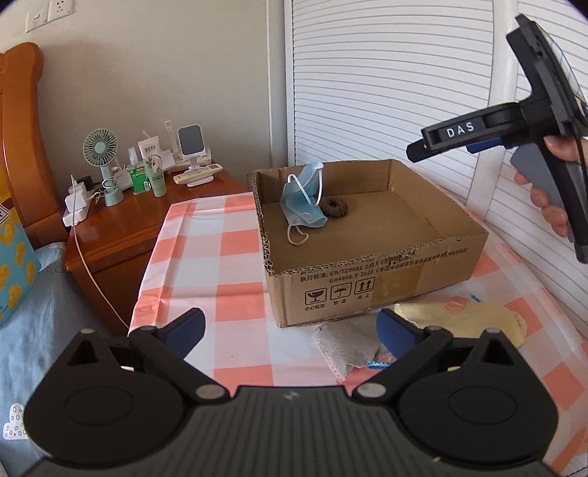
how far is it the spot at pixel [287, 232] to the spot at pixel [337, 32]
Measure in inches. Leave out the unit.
25.5
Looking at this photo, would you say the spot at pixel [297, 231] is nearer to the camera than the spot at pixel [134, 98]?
yes
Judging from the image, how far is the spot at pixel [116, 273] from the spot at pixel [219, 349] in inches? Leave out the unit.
16.6
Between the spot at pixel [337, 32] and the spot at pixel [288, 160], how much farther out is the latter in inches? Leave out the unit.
19.3
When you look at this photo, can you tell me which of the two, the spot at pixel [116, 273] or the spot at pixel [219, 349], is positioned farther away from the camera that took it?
spot at pixel [116, 273]
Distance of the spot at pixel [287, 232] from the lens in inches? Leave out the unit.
14.7
